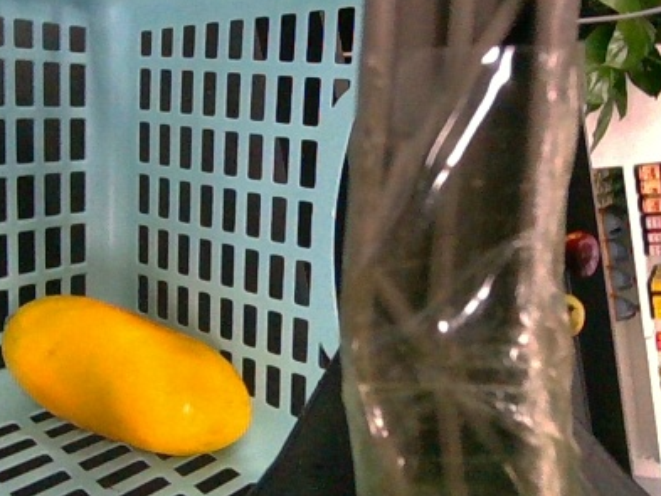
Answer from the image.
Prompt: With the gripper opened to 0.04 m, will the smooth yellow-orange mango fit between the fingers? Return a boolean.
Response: False

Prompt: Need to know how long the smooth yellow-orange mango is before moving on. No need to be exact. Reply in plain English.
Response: End to end, the smooth yellow-orange mango spans about 0.12 m.

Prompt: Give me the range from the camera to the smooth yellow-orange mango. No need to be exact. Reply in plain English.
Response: The depth of the smooth yellow-orange mango is 0.30 m.

